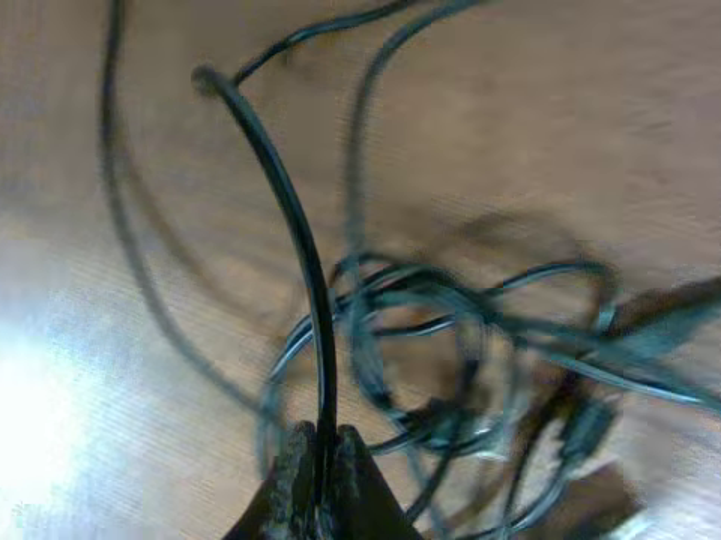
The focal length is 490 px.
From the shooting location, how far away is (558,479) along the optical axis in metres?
0.162

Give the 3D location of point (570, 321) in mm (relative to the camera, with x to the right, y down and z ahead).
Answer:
(68, 17, 162)

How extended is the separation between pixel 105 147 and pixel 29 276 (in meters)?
0.063

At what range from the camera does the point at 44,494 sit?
0.628ft

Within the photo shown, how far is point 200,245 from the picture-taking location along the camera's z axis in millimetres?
182

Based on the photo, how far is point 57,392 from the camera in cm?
19.1

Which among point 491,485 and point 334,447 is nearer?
point 334,447

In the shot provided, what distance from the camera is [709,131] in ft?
0.514

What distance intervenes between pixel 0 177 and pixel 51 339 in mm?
73

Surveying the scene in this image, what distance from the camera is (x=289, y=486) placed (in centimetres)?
6.6

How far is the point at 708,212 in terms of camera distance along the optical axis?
0.157 meters

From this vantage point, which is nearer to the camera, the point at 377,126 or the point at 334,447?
the point at 334,447

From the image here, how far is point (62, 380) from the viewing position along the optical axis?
0.190 meters

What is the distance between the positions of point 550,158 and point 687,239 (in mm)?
48

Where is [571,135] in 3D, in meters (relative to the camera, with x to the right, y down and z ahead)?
(0.068, -0.044, 0.163)

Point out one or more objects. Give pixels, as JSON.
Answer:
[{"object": "cables", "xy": [316, 285]}]

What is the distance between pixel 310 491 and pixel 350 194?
121mm
